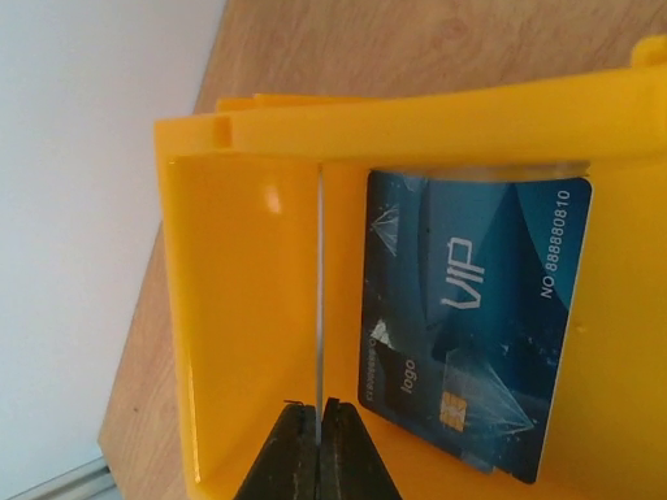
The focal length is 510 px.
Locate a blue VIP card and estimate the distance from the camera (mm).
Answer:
[477,318], 143 mm

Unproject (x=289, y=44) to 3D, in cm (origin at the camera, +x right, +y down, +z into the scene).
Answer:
(-1.8, -8.2, 20.3)

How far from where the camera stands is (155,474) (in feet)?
1.29

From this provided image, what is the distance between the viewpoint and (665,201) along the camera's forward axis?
121 millimetres

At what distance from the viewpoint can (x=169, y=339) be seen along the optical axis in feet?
1.08

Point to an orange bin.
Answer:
(237,331)

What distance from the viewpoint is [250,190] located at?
0.14 meters

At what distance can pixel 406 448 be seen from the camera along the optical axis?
0.552 ft

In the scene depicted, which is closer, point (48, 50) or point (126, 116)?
point (48, 50)

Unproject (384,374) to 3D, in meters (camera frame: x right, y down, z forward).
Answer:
(0.017, 0.042, 0.173)

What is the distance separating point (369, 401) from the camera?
0.591ft

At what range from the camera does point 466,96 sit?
0.07 metres

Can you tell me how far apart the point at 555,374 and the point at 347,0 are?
13.8 cm

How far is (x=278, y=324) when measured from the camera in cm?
16.1

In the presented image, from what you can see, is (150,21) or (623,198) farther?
(150,21)

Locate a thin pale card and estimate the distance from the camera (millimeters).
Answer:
(320, 279), 162 millimeters

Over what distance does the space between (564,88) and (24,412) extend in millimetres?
435

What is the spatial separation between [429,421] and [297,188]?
0.277 ft

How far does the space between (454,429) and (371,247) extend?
0.06m
